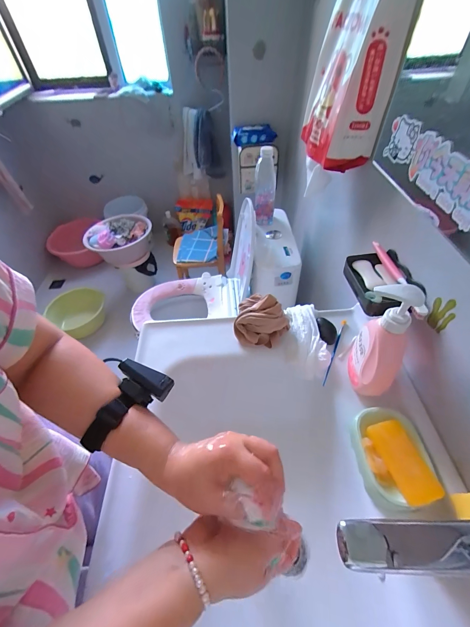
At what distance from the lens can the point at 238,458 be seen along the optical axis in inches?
10.93

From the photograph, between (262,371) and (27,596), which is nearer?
(27,596)

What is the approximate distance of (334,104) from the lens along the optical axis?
0.518m

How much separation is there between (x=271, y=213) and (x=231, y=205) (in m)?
1.087

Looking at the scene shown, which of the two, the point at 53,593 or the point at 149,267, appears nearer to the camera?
the point at 53,593

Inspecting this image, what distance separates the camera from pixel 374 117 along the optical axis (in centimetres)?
50.0

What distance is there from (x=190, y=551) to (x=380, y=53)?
0.740m

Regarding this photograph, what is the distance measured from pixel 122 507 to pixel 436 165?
0.556m

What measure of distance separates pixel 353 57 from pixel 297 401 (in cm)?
63.5

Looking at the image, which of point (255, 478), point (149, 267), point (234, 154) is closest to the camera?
point (255, 478)

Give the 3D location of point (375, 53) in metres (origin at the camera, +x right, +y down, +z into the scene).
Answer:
(0.232, -0.429, 0.448)

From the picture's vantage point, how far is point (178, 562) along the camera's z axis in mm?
253

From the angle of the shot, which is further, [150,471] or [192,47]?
[192,47]

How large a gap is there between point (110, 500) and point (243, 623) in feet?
0.985

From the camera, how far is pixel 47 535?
257 mm

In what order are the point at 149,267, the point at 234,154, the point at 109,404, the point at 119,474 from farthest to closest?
the point at 149,267 > the point at 234,154 > the point at 119,474 > the point at 109,404

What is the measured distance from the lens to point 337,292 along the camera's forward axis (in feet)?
4.535

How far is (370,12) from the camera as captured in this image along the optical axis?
451 millimetres

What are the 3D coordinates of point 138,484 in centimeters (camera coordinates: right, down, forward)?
(-14.9, 26.2, 41.5)

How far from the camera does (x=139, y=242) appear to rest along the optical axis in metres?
1.810

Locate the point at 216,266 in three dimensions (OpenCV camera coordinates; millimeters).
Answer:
(-125, -317, 1811)

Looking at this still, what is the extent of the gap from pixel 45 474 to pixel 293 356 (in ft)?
1.354

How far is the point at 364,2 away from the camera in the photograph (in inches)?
18.25
